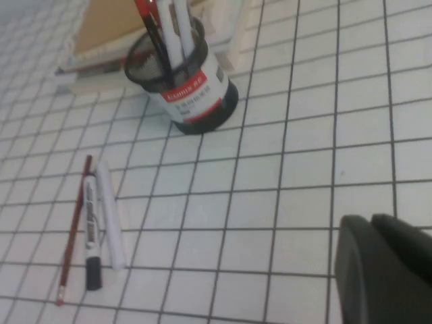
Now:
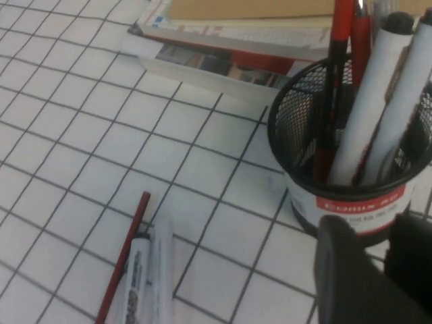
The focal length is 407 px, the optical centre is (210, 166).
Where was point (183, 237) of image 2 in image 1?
[116, 168]
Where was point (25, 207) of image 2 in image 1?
[13, 199]
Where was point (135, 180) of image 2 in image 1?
[81, 154]
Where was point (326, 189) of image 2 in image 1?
[160, 80]
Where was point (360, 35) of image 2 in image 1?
[154, 5]
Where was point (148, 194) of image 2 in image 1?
[90, 156]
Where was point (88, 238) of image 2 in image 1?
[57, 195]
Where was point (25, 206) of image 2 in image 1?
[13, 198]
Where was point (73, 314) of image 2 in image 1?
[56, 236]
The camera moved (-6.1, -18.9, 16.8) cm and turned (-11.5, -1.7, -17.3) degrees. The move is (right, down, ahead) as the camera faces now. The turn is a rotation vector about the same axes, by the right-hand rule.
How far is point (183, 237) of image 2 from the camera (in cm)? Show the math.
Same point in image 1: (116, 168)
Lens distortion: small
With the camera's turn undone = (116, 168) rotated by (11.5, 1.7, 17.3) degrees = (142, 60)
Parallax in y = 60 - 237 = -177 px
Pixels from centre = 60 - 166 = -106 px
Depth = (focal length × move down - pixels from centre × move ahead) / parallax = (407 × (-18.9) - (-106) × 16.8) / (-177) = (-7692.3 - (-1780.8)) / (-177) = -5911.5 / (-177) = 33.4 cm
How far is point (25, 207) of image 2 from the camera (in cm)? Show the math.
Same point in image 1: (13, 199)
Lens distortion: small
With the camera's turn undone = (13, 199) rotated by (11.5, 1.7, 17.3) degrees = (36, 60)
Parallax in y = 60 - 207 = -147 px
Pixels from centre = 60 - 166 = -106 px
Depth = (focal length × move down - pixels from centre × move ahead) / parallax = (407 × (-18.9) - (-106) × 16.8) / (-147) = (-7692.3 - (-1780.8)) / (-147) = -5911.5 / (-147) = 40.2 cm
